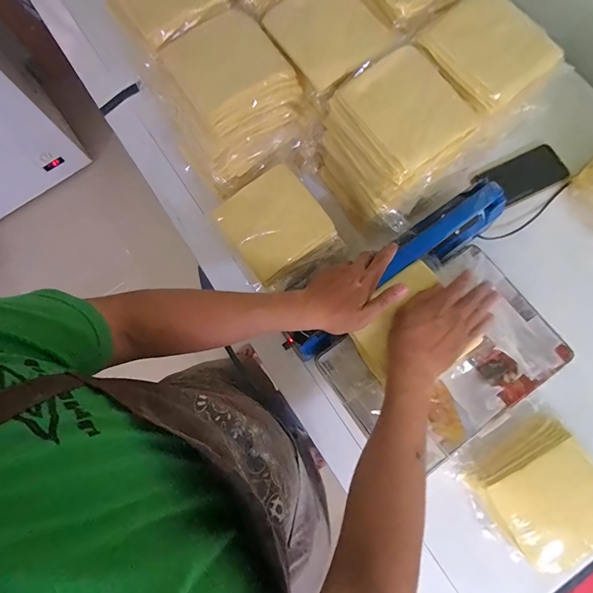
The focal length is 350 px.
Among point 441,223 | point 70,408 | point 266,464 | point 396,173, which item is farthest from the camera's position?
point 441,223

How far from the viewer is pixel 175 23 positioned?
0.495m

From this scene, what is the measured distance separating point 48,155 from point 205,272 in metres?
1.569

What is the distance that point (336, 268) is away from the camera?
0.466 meters

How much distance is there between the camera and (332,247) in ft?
1.716

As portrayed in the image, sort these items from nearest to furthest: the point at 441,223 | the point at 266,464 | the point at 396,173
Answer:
1. the point at 266,464
2. the point at 396,173
3. the point at 441,223

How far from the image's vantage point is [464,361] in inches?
18.72

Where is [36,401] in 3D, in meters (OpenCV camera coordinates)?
(-0.153, 0.062, 0.205)

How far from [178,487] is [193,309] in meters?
0.202

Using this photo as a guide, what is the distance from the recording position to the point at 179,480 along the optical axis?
24.7 cm

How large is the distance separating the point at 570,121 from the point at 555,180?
0.116m

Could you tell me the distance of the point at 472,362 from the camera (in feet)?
1.561

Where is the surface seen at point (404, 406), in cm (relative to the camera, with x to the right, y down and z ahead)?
(12.2, 12.3, 39.4)

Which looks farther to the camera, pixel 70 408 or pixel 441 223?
pixel 441 223

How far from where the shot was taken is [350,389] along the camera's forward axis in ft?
1.637

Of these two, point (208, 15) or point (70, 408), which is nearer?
point (70, 408)

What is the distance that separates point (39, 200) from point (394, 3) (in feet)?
6.335

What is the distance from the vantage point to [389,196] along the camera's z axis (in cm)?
49.4

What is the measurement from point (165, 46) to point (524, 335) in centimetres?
65.6

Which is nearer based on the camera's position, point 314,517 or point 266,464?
point 266,464

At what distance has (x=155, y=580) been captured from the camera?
181mm

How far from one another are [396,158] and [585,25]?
730 millimetres

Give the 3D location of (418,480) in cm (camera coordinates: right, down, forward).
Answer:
(12.6, 19.0, 36.3)
